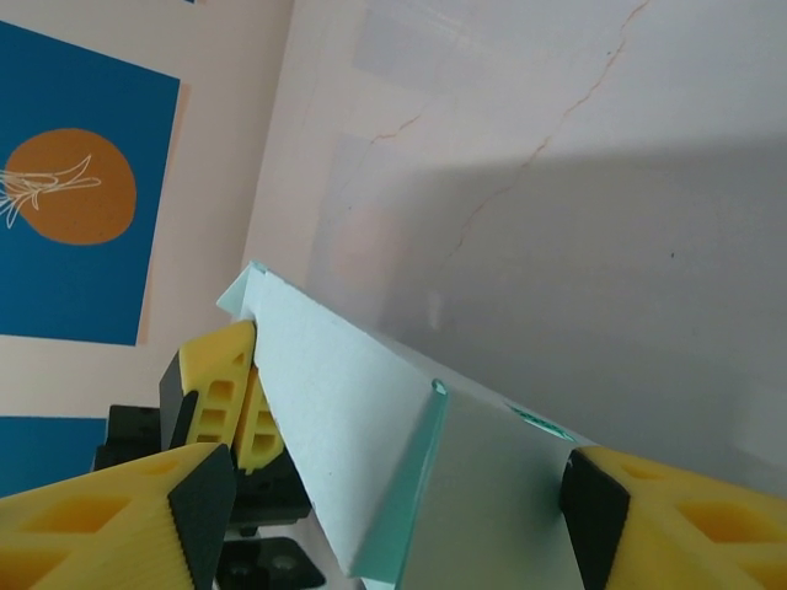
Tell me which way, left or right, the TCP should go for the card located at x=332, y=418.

left

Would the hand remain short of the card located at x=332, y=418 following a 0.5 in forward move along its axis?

yes

